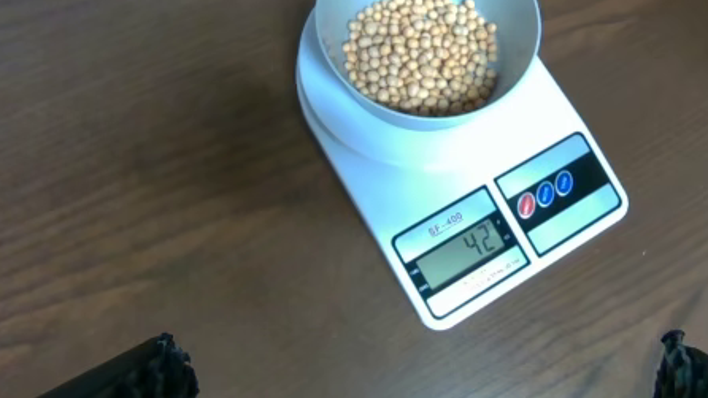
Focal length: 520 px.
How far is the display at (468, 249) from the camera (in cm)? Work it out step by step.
Actual size: about 5.1 cm
Opposite edges: (424, 276), (496, 233)
Size in the image = sqrt((496 - 424)^2 + (276 - 233)^2) = 84 px
Distance = focal length * actual size / size in the image = 520 * 5.1 / 84 = 31.6 cm
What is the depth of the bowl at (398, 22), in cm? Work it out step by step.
Actual size: about 12.0 cm
Opposite edges: (317, 3), (533, 55)
Size in the image = sqrt((533 - 317)^2 + (55 - 3)^2) = 222 px
Distance = focal length * actual size / size in the image = 520 * 12.0 / 222 = 28.1 cm
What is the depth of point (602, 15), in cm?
38.3
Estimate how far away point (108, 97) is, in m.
0.329
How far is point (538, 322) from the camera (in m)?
0.319
